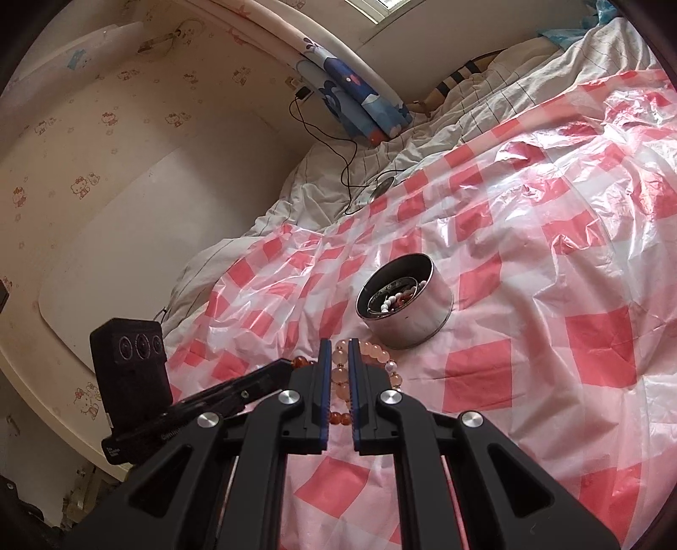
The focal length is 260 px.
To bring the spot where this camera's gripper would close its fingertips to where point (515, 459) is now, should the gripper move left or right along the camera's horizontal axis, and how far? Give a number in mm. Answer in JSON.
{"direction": "right", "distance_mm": 46}

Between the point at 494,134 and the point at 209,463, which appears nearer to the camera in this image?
the point at 209,463

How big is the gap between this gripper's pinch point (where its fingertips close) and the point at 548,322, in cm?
14.4

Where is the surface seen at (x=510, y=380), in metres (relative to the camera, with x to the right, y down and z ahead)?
(0.120, 0.068, 0.146)

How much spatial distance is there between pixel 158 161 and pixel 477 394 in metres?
1.171

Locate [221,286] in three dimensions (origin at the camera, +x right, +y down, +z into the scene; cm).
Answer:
(-25.3, 0.5, 51.5)

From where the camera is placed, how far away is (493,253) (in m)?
0.238

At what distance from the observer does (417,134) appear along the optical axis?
70.8cm

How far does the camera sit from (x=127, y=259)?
65.7 cm

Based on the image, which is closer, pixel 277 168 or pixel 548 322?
pixel 548 322

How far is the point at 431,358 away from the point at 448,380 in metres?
0.031

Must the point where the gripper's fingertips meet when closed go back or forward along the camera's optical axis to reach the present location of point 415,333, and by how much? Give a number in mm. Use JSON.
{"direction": "forward", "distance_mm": 114}

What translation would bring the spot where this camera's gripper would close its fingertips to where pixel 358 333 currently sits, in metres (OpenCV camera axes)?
(0.022, 0.026, 0.195)

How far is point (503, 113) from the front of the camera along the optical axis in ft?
1.341

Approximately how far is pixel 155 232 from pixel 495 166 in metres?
0.984

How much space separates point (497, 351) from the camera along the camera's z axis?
0.550ft

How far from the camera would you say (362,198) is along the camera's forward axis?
0.730 metres

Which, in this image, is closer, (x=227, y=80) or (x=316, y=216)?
(x=316, y=216)

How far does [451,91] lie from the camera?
0.622m

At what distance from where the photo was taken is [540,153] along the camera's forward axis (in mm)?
260

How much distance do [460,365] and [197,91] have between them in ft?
5.029

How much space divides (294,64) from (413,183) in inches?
27.99

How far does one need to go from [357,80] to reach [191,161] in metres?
0.722

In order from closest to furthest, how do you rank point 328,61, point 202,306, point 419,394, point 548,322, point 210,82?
1. point 548,322
2. point 419,394
3. point 202,306
4. point 328,61
5. point 210,82

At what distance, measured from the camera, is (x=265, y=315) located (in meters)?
0.495

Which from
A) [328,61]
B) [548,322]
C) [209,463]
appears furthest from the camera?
[328,61]

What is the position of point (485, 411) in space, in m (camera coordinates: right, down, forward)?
(0.103, 0.090, 0.147)
